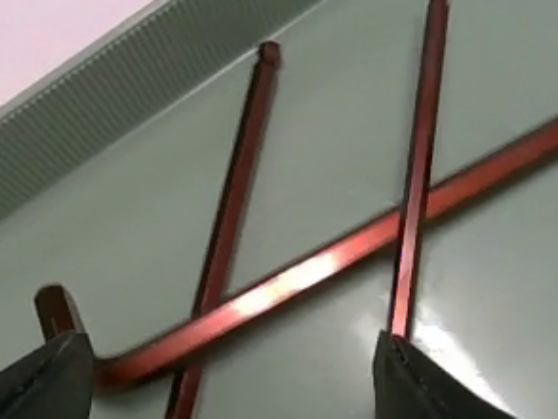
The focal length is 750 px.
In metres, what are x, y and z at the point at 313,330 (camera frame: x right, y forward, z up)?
(0.010, 0.213, -0.035)

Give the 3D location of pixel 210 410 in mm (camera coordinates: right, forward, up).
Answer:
(-20, 209, -57)

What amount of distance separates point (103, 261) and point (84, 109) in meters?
0.048

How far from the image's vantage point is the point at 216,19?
23.5 centimetres

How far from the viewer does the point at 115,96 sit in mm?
235

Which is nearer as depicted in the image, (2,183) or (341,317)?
(341,317)

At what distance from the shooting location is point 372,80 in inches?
9.44

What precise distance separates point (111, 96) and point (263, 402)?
0.344 feet

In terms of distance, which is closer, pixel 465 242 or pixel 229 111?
pixel 465 242

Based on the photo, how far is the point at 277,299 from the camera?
20.6 cm

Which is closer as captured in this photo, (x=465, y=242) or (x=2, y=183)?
(x=465, y=242)

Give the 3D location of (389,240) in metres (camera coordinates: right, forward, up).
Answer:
(0.031, 0.211, -0.009)

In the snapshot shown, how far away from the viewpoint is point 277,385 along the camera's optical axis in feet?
0.684

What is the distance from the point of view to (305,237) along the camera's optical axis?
0.224m

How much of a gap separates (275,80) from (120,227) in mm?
69

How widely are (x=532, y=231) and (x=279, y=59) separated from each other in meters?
0.097

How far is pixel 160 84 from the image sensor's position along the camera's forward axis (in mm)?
243

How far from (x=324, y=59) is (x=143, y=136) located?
6.4cm

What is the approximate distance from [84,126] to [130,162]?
19 millimetres

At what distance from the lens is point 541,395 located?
7.71 inches

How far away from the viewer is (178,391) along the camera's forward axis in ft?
0.676
